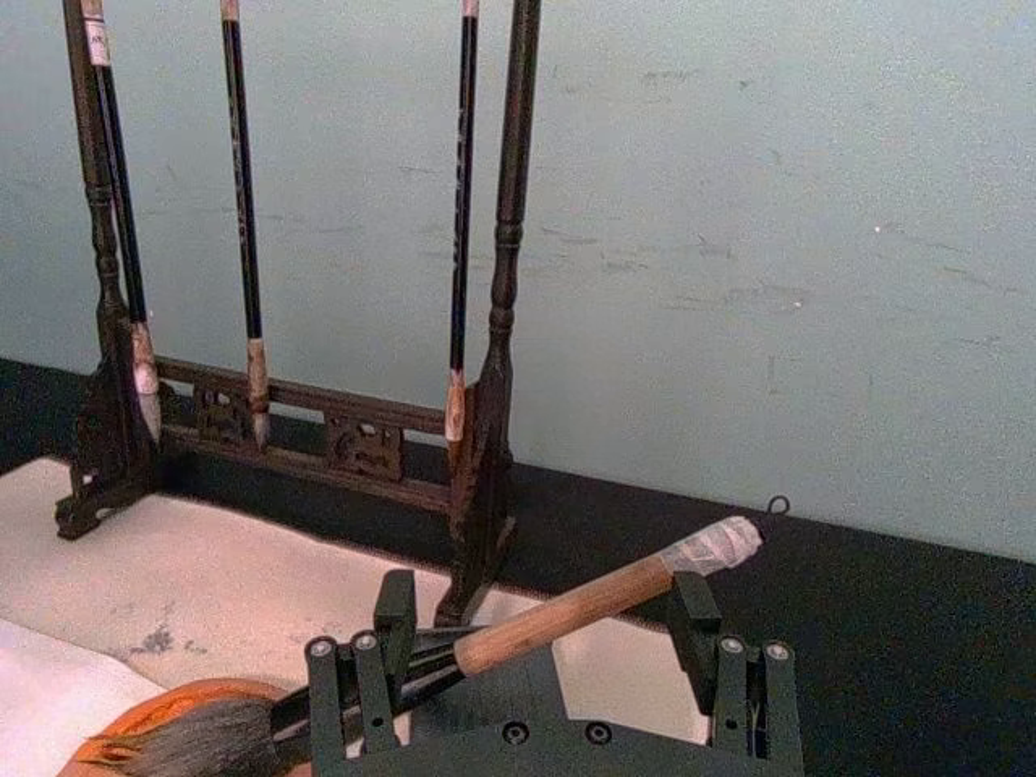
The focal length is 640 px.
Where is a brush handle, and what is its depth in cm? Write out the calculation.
Location: (724, 543)
Opposite edges: (457, 659), (756, 531)
Size in pixels = √((756 - 457)² + (659 - 531)²) = 325 px
Real size ≈ 12.0 cm
Depth = focal length × real size / size in pixels = 640 × 12.0 / 325 = 23.6 cm
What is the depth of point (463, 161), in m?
0.280
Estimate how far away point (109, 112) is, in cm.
33.4
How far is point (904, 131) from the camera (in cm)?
36.9
